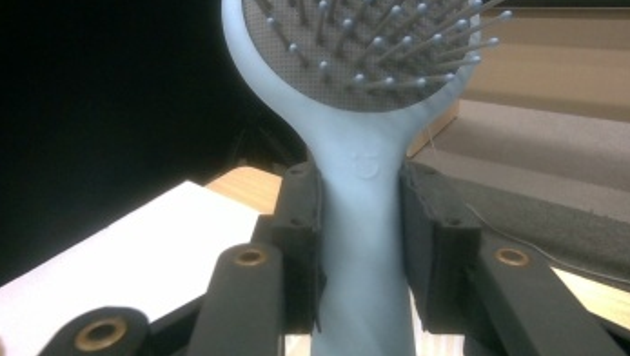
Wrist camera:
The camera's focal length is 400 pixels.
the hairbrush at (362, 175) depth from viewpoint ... 9.5 centimetres
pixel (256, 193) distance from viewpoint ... 56.2 centimetres
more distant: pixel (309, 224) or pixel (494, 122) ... pixel (494, 122)
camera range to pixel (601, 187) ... 149.5 centimetres
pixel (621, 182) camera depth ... 150.8 centimetres
